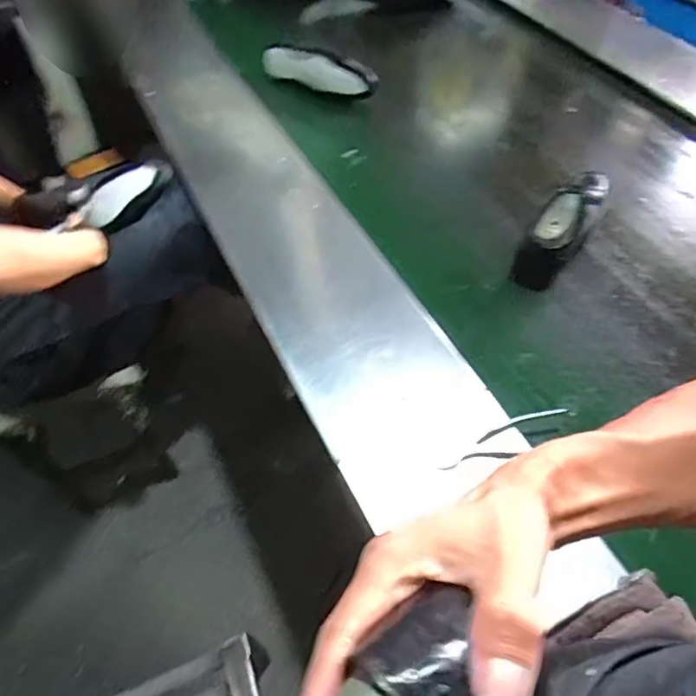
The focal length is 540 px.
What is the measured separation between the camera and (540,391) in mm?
756

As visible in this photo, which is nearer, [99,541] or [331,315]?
[331,315]

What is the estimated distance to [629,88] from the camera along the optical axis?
122.1cm

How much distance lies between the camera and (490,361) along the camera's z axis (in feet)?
2.548

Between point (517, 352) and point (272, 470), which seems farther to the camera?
point (272, 470)

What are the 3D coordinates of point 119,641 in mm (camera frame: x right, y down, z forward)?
(-537, 689, 1272)

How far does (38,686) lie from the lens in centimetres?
120.6

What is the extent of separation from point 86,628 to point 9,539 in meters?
0.362

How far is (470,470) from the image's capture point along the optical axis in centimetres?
67.5

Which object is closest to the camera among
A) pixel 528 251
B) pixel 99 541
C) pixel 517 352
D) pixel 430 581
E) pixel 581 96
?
pixel 430 581

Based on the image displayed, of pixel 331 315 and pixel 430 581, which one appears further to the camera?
pixel 331 315

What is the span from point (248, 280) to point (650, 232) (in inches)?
27.14

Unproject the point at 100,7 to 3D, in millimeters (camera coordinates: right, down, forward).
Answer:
(-820, -1131, 1801)

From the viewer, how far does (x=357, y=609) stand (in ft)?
0.799

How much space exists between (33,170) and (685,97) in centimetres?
214.0

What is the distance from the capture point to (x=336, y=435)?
71.4 centimetres

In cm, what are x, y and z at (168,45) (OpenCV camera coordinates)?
(-49.6, -83.6, 149.9)

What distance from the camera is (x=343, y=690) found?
0.706 feet

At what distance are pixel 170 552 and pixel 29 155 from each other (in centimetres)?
158.8

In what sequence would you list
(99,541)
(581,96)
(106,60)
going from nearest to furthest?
(581,96) → (99,541) → (106,60)

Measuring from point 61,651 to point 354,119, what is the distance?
1.361 metres

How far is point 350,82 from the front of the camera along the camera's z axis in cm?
117.1

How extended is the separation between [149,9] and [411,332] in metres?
1.250
